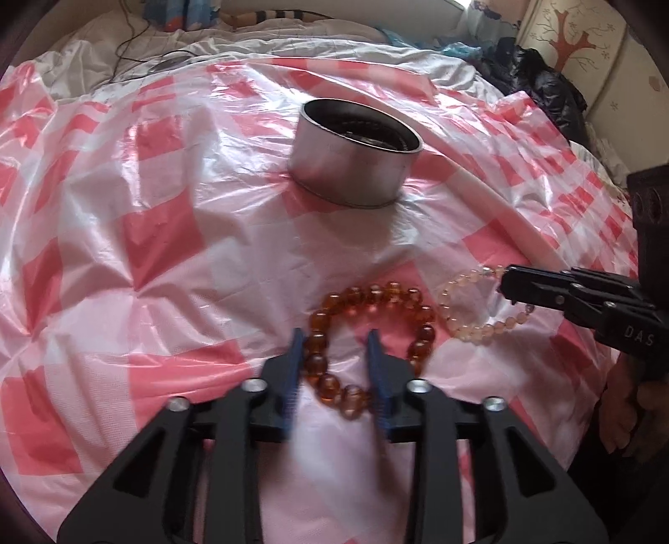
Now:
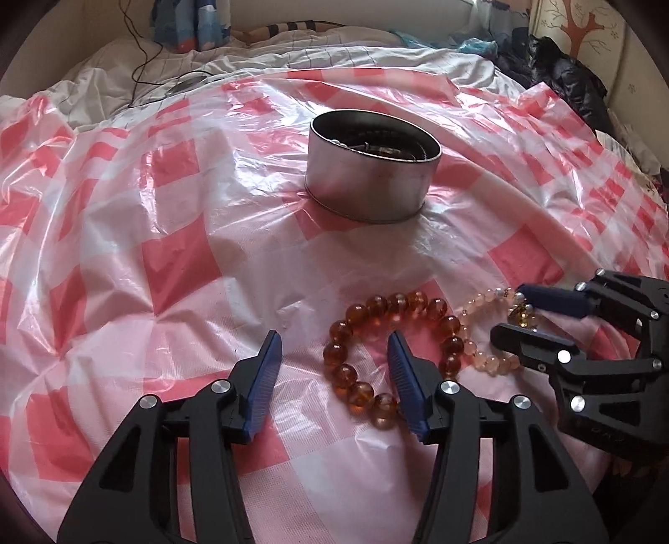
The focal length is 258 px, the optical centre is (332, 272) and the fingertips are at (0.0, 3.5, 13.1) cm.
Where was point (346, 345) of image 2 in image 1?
[327, 332]
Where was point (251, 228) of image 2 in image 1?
[236, 204]
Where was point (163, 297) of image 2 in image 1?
[144, 271]
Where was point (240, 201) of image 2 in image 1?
[226, 177]
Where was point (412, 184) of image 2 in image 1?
[392, 173]
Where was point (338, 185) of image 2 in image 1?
[322, 169]
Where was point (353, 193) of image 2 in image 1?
[337, 178]
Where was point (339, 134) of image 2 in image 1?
[325, 122]
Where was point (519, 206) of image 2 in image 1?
[490, 202]
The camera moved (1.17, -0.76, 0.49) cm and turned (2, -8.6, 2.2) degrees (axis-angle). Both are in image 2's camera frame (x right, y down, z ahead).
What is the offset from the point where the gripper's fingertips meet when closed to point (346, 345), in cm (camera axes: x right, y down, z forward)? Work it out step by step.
Same point in image 1: (327, 332)
Lens distortion: small
Without the rotation = (327, 332) rotated by (-2, 8.6, -2.2) degrees = (369, 342)
Parallax in x = 369 - 346 = 23 px
Pixels from centre = 369 - 332 = 37 px
Depth = (focal length · move right - pixels from centre · move ahead) / parallax = (258 · 1.17 - 37 · 0.49) / 23 = (301.86 - 18.13) / 23 = 283.73 / 23 = 12.3 cm
Right of the camera = (x - centre x) · depth / focal length = (346 - 332) · 12.3 / 258 = 0.7 cm
Down from the camera = (y - centre y) · depth / focal length = (345 - 272) · 12.3 / 258 = 3.5 cm
Offset = (right, down, depth) - fingertips = (0.7, 3.5, 12.3) - (0.0, 3.5, 13.1) = (0.7, 0.0, -0.8) cm
Between the fingers? yes
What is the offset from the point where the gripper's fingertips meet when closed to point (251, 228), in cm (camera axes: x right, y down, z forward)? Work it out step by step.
Same point in image 1: (236, 204)
Lens distortion: too large to triangulate
Depth ≈ 15.0 cm
Right of the camera ≈ -4.9 cm
Down from the camera ≈ -2.7 cm
Offset = (right, down, depth) - fingertips = (-4.9, -2.7, 15.0) - (0.0, 3.5, 13.1) = (-4.9, -6.2, 1.9) cm
Between the fingers? no
